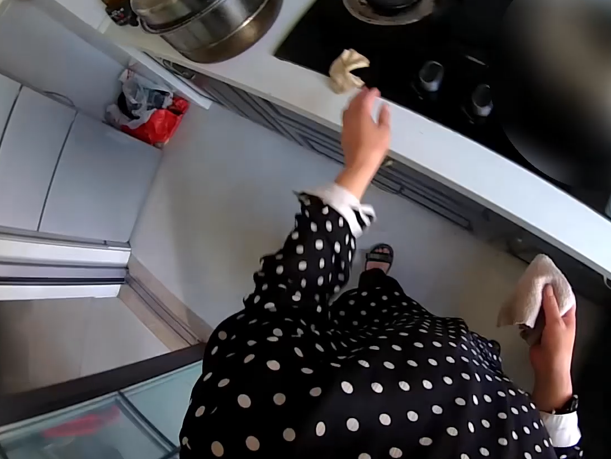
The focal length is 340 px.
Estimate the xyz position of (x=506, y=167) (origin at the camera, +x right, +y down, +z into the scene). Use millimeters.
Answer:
(323, -106, 486)

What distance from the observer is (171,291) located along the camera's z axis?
1.723 m

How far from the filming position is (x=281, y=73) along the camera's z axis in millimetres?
650

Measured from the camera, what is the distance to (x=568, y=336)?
32.5cm

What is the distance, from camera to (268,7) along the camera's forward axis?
2.026ft

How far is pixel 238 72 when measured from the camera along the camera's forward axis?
2.330 ft

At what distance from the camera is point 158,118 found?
172.6 cm

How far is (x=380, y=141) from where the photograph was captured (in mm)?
455

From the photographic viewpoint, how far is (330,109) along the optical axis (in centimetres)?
60.0

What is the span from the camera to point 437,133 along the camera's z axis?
52.0 cm

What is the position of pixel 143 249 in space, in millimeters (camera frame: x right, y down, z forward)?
(-920, 107, 1775)

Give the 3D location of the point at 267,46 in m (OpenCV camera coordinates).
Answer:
(-0.101, -0.382, 0.658)
